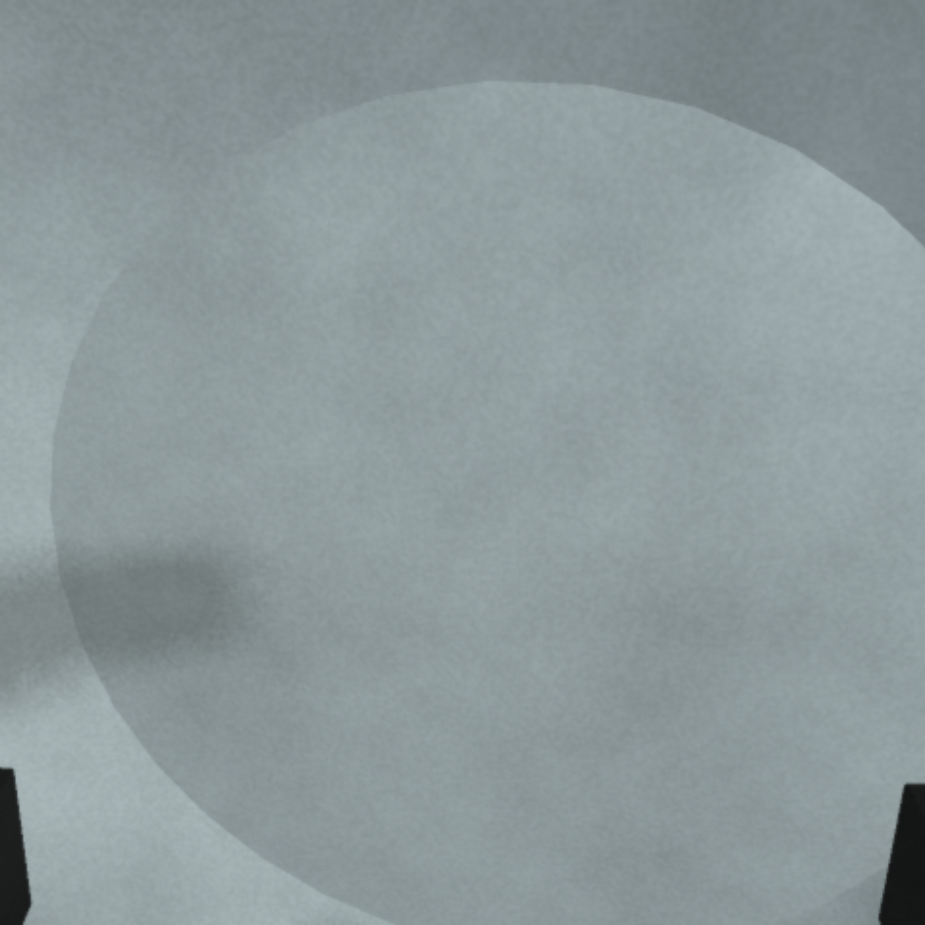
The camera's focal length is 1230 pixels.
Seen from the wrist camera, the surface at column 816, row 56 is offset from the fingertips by 0.035 m right.
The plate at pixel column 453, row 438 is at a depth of 0.146 m.
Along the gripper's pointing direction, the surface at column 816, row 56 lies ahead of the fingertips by 0.046 m.
